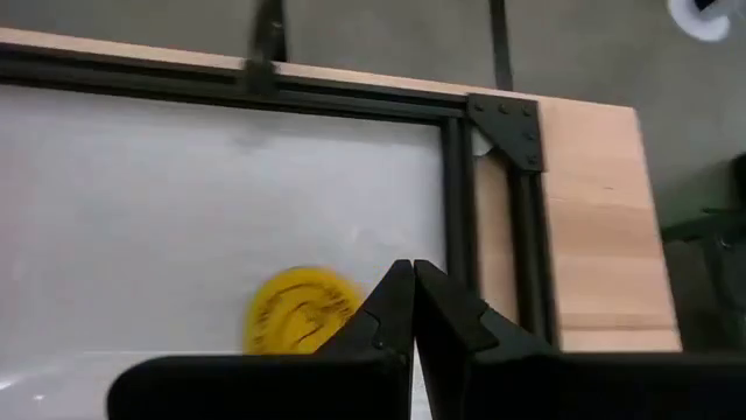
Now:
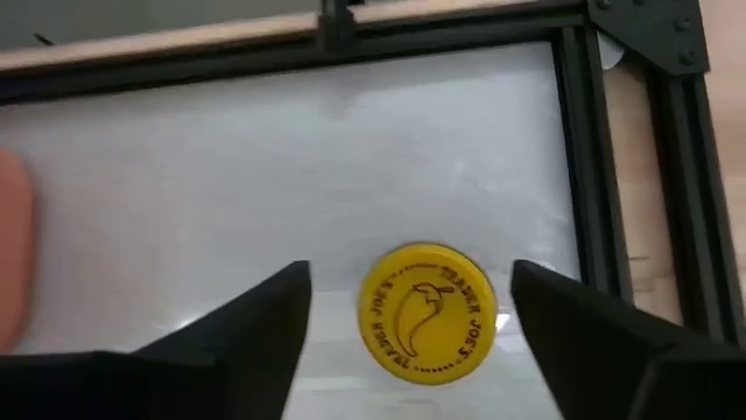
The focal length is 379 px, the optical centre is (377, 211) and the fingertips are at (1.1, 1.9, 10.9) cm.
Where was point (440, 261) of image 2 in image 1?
[326, 283]
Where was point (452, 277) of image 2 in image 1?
[335, 297]
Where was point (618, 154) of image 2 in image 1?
[481, 226]
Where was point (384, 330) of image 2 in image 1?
[265, 344]
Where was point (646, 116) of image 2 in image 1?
[504, 197]
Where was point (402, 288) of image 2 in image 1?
[288, 305]
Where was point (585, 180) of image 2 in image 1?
[456, 239]
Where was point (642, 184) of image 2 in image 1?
[499, 254]
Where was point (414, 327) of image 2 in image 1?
[294, 342]
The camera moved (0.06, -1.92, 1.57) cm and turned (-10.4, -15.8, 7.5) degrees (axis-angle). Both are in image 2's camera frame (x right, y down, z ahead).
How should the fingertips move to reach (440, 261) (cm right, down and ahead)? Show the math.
Match in image 1: (326, 283)
Lens distortion: small
Without the rotation = (326, 283) rotated by (10.4, 15.8, -7.5) degrees = (436, 212)
Shift in y = 212 − 261 = -49 px
Pixels from centre = 212 − 211 = 1 px
Depth = (focal length × move down − pixels from centre × move ahead) ÷ shift = (379 × (-1.92) − 1 × 1.57) ÷ (-49) = (-727.68 − 1.57) ÷ (-49) = -729.25 ÷ (-49) = 14.9 cm
Right of the camera = (x − centre x) × depth ÷ focal length = (440 − 377) × 14.9 ÷ 379 = 2.5 cm
Down from the camera = (y − centre y) × depth ÷ focal length = (261 − 211) × 14.9 ÷ 379 = 2.0 cm
Offset = (right, down, depth) − fingertips = (2.5, 2.0, 14.9) − (1.1, 1.9, 10.9) = (1.4, 0.1, 4.0) cm
Between the fingers? no
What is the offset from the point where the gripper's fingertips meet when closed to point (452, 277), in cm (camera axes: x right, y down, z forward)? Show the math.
Match in image 1: (335, 297)
Lens distortion: small
Without the rotation = (335, 297) rotated by (10.4, 15.8, -7.5) degrees = (447, 225)
Shift in y = 225 − 277 = -52 px
Pixels from centre = 225 − 211 = 14 px
Depth = (focal length × move down − pixels from centre × move ahead) ÷ shift = (379 × (-1.92) − 14 × 1.57) ÷ (-52) = (-727.68 − 21.98) ÷ (-52) = -749.66 ÷ (-52) = 14.4 cm
Right of the camera = (x − centre x) × depth ÷ focal length = (452 − 377) × 14.4 ÷ 379 = 2.8 cm
Down from the camera = (y − centre y) × depth ÷ focal length = (277 − 211) × 14.4 ÷ 379 = 2.5 cm
Offset = (right, down, depth) − fingertips = (2.8, 2.5, 14.4) − (1.1, 1.9, 10.9) = (1.7, 0.6, 3.5) cm
Between the fingers? no
